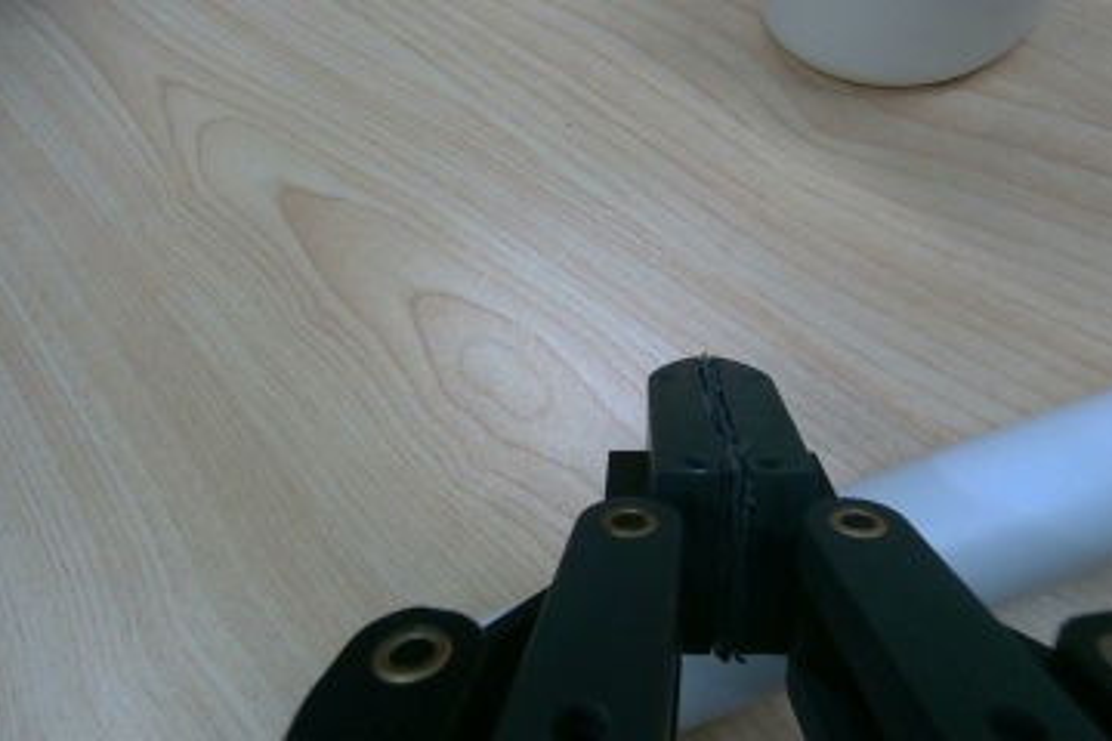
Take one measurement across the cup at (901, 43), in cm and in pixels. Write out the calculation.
Real size: about 5.3 cm
Opposite edges: (783, 43), (1014, 43)
Apparent size = 1014 - 783 = 231 px
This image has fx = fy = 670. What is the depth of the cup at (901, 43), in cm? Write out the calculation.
Distance from the camera = focal length * real size / apparent size = 670 * 5.3 / 231 = 15.4 cm
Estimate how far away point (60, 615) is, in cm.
13.1
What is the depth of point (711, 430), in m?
0.087
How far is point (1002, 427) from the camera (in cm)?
12.2
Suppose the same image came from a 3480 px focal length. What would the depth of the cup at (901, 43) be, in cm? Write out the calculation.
Distance from the camera = focal length * real size / apparent size = 3480 * 5.3 / 231 = 79.8 cm
